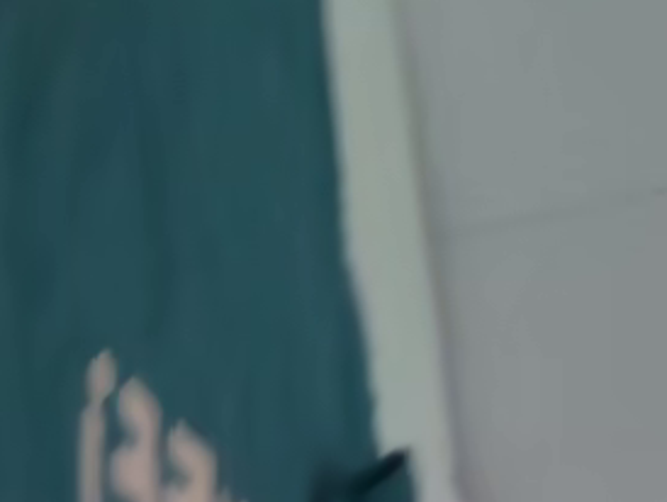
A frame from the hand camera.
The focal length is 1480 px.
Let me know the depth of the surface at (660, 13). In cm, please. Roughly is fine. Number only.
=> 112
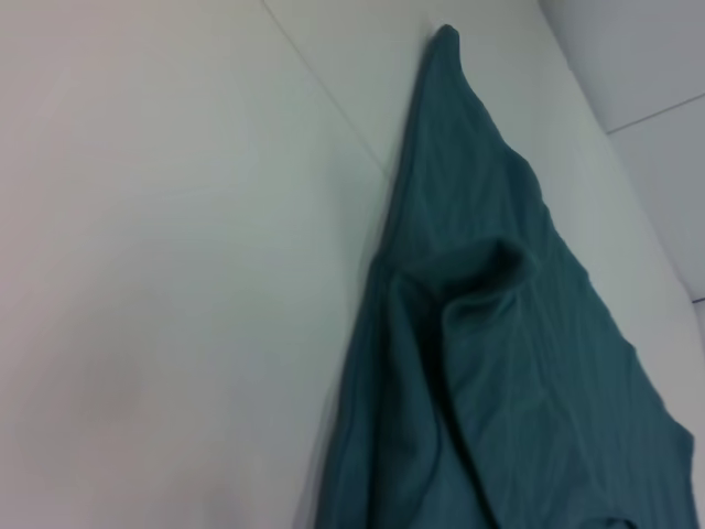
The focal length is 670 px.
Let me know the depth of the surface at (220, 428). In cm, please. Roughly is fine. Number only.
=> 20
